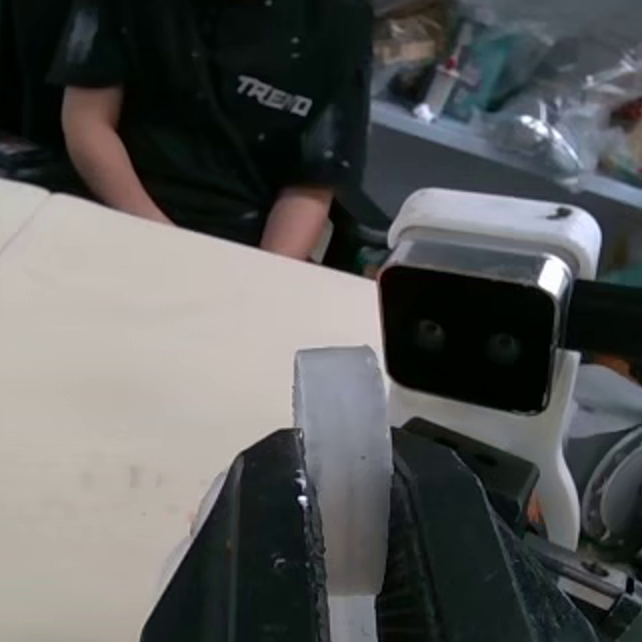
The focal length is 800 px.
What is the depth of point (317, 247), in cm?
111.0
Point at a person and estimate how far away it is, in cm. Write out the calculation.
Pixel: (217, 73)
Endpoints: (66, 24), (369, 105)
Span in pixels = sqrt((369 - 66)^2 + (105 - 24)^2) = 314 px
Real span ≈ 41.0 cm
Depth = focal length * real span / span in pixels = 800 * 41.0 / 314 = 104.5 cm
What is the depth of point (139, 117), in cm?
105.9
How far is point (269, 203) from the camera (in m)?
1.086
